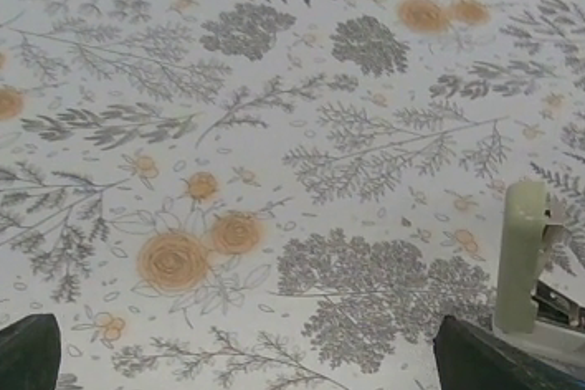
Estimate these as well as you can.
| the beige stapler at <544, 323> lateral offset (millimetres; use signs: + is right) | +154 |
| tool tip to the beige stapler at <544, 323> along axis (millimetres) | 109 |
